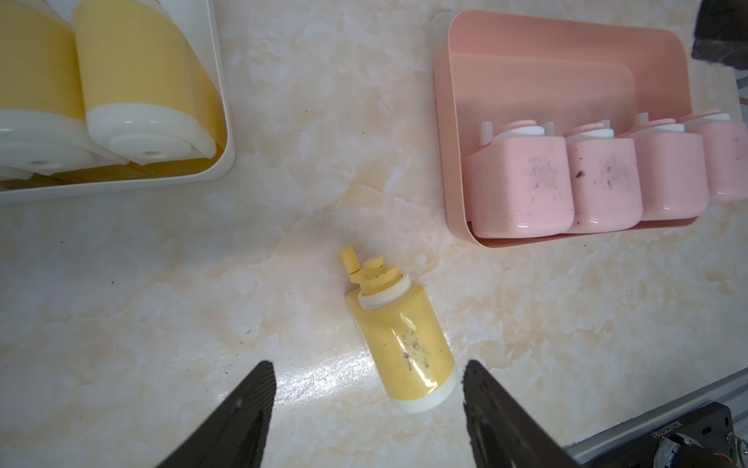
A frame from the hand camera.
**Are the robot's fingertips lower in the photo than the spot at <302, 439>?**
no

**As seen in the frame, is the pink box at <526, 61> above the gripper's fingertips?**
yes

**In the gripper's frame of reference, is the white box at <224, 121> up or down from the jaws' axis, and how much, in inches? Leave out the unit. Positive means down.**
-2.7

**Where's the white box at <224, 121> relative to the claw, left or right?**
left

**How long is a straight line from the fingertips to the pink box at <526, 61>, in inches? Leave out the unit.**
12.6

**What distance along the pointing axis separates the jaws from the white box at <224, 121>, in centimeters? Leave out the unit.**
13.0

